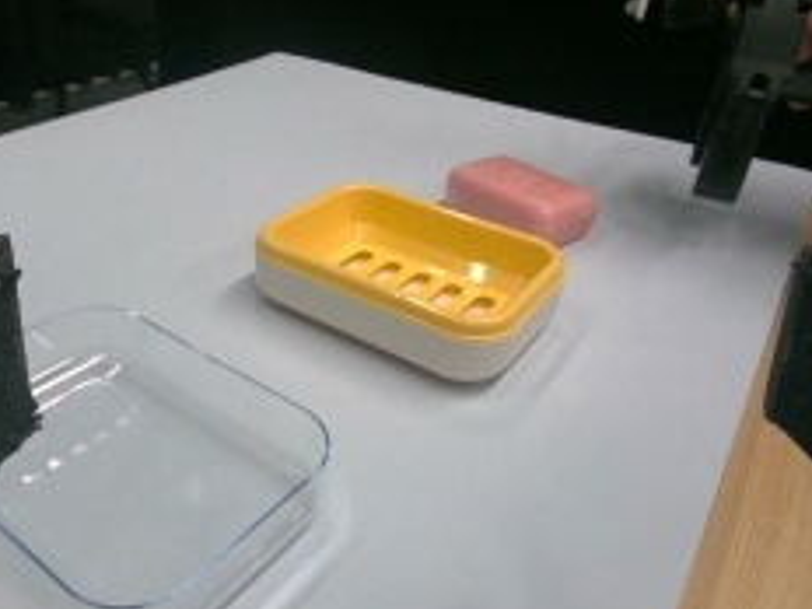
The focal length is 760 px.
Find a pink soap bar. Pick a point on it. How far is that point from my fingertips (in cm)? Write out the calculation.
Where the fingertips would meet: at (390, 292), depth ≈ 11.4 cm
Pink soap bar: at (502, 190), depth ≈ 43.4 cm
Ahead = object depth − fingertip depth = 43.4 − 11.4 = 32.0 cm
Right of the fingertips ≈ 9.1 cm
Down from the fingertips ≈ -3.7 cm
Distance = √(ahead² + right² + down²) = √(32.0² + 9.1² + (-3.7)²) = 33.5 cm
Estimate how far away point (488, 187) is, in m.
0.440
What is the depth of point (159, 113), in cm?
61.9
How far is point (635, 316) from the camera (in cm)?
37.4
